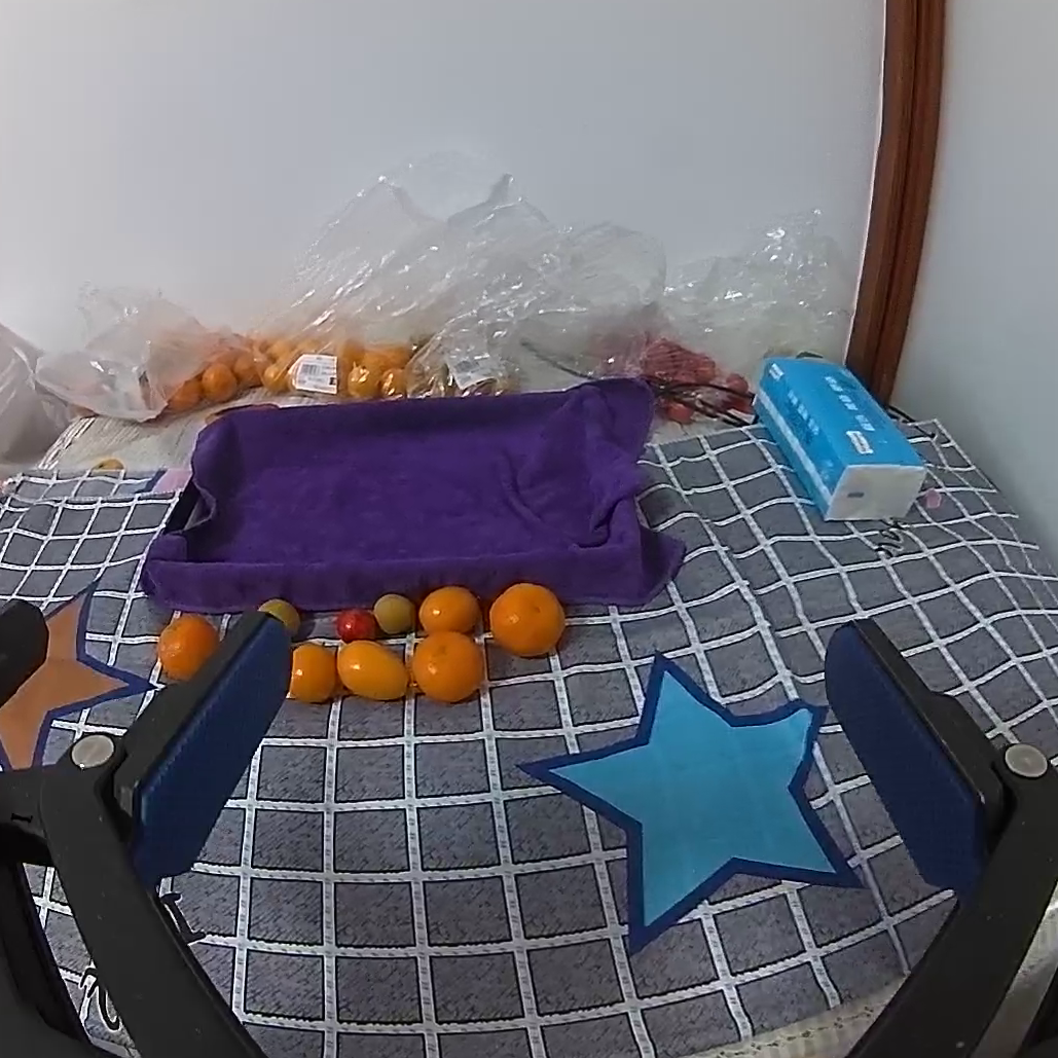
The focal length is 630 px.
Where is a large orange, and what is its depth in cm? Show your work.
Pixel: (524, 619)
Edges: (493, 602), (560, 636)
Span in the image = sqrt((560 - 493)**2 + (636 - 602)**2) = 75 px
True span ~ 4.3 cm
Depth = focal length * true span / span in the image = 630 * 4.3 / 75 = 36.1 cm
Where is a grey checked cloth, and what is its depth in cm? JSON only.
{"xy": [388, 902], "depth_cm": 22.7}
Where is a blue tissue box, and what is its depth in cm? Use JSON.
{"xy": [833, 433], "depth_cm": 45.2}
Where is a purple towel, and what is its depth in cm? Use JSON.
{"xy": [336, 503], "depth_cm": 47.3}
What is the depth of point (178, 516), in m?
0.41
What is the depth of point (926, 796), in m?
0.07
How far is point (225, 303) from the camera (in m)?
0.66
